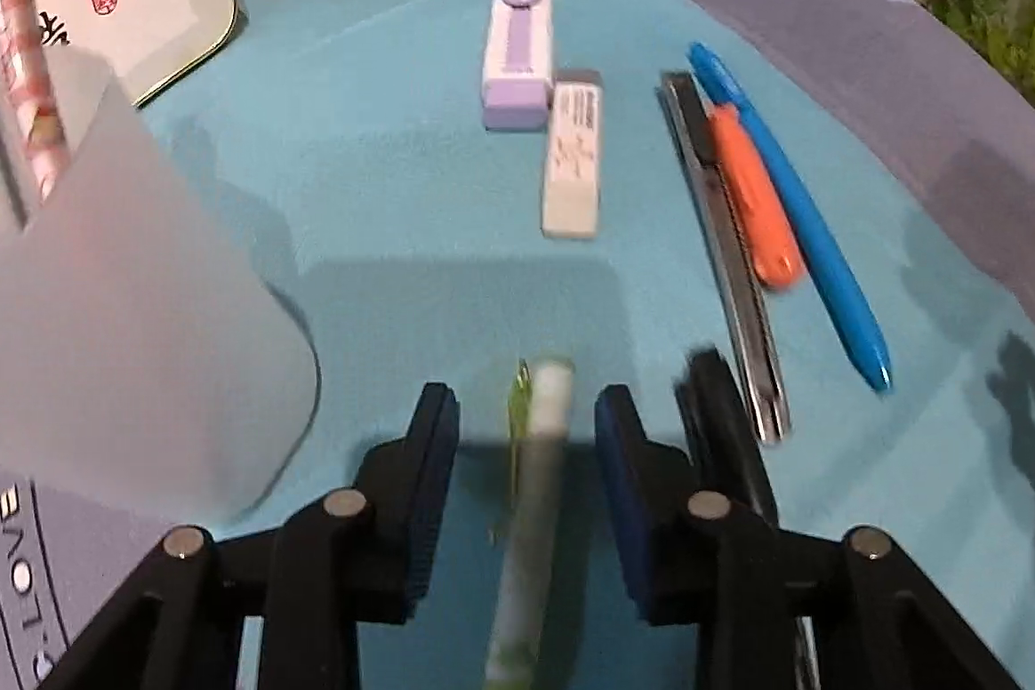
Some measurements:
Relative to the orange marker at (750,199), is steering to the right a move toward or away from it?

toward

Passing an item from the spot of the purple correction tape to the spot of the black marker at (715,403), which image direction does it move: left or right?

right

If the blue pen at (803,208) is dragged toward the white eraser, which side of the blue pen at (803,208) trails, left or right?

right

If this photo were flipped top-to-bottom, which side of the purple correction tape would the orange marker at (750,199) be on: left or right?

right

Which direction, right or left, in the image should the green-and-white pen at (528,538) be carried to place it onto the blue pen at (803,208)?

right

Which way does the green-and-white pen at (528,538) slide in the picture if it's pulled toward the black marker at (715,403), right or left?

right

